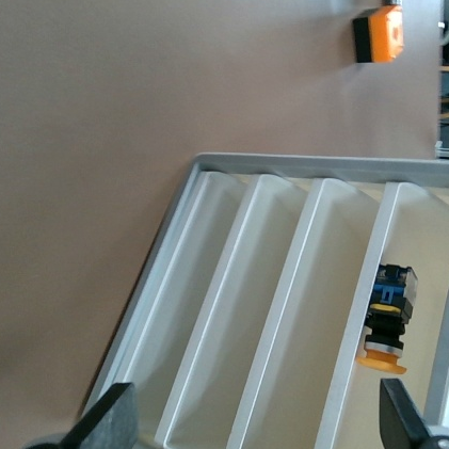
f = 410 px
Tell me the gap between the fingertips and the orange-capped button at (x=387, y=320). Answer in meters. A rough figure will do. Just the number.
0.17

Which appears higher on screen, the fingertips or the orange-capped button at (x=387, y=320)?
the orange-capped button at (x=387, y=320)

